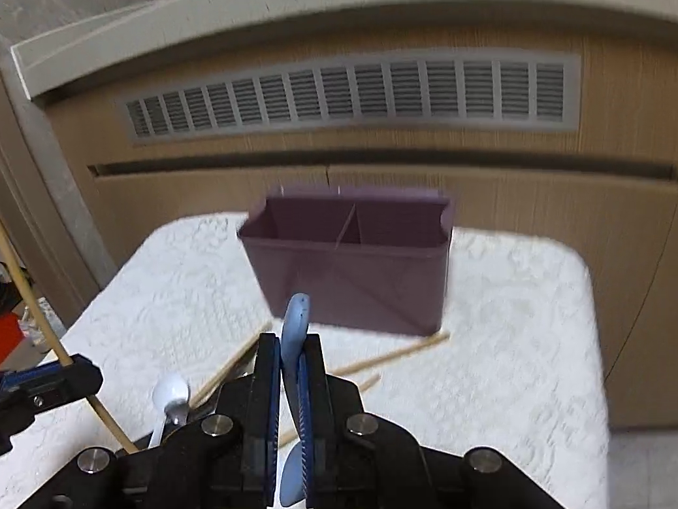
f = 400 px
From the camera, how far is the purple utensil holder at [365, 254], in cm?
30.8 cm
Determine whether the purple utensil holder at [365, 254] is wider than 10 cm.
yes
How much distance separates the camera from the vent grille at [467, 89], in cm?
35.4 cm
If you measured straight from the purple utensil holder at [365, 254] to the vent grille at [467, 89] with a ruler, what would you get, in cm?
20.5 cm
